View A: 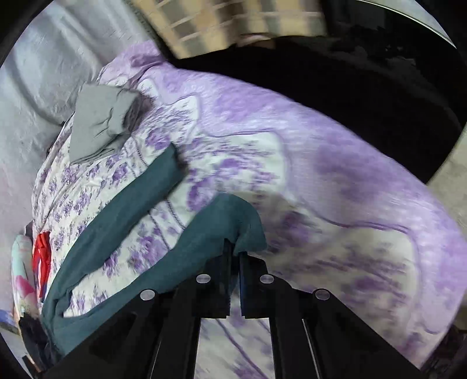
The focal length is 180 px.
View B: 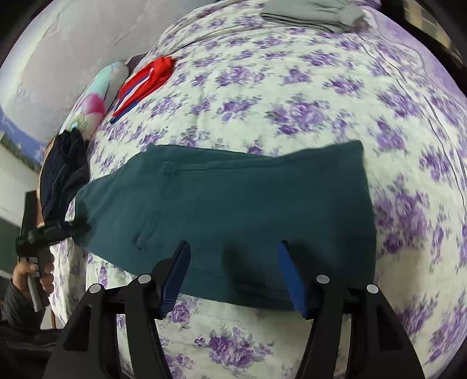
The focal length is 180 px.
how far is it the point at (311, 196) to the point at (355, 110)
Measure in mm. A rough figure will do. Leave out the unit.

134

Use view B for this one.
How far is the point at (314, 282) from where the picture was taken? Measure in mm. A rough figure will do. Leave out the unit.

70

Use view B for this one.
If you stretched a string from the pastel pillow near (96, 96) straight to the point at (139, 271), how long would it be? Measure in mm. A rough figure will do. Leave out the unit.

627

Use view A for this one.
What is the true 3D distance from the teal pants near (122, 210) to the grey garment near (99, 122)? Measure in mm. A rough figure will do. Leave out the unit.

271

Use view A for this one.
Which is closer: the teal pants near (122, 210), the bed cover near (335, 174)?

bed cover

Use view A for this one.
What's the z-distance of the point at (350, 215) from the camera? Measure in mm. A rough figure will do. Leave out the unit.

140

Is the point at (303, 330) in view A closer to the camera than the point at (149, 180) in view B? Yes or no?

Yes

